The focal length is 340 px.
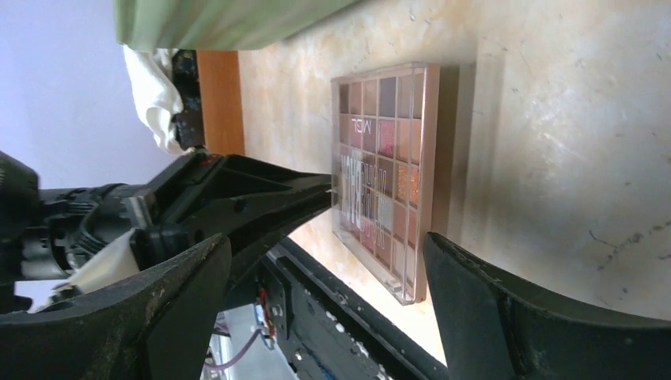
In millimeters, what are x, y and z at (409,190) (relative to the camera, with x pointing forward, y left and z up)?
(150, -32, 1)

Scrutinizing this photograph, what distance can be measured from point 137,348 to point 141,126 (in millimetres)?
647

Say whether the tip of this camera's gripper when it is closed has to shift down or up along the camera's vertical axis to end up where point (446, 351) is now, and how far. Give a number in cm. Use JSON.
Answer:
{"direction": "down", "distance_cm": 3.5}

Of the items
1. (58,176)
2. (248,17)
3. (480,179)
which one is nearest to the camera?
(480,179)

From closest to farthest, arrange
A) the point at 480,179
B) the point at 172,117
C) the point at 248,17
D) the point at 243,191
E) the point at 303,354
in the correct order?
the point at 480,179, the point at 248,17, the point at 243,191, the point at 303,354, the point at 172,117

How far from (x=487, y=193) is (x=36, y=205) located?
22.6 cm

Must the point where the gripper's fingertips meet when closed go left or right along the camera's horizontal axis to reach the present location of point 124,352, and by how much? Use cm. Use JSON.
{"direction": "left", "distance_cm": 4.1}

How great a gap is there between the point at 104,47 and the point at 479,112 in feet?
2.15

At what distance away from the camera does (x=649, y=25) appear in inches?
3.64

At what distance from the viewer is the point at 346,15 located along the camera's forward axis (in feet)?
0.71

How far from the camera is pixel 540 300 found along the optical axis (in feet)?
0.26

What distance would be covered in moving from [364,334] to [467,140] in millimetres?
180

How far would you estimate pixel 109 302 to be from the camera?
0.242 ft

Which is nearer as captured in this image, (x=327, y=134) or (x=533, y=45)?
(x=533, y=45)

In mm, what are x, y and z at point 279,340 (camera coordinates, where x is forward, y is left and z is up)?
(413, 68, -180)

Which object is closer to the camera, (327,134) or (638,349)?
(638,349)

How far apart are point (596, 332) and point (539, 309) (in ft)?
0.06

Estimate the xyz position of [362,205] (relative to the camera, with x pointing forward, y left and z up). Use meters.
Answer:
(0.189, -0.014, -0.007)

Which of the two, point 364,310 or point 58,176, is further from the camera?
point 58,176

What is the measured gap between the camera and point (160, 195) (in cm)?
17.7

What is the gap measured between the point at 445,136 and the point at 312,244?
0.588ft

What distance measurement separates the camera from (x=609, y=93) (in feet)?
0.34

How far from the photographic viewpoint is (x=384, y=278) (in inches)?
6.87

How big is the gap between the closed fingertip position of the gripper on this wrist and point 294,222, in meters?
0.08

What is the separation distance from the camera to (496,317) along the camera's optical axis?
0.08m

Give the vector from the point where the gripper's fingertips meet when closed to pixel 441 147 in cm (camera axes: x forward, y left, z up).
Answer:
(1.3, -5.4, 4.2)

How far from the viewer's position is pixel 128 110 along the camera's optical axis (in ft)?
1.99
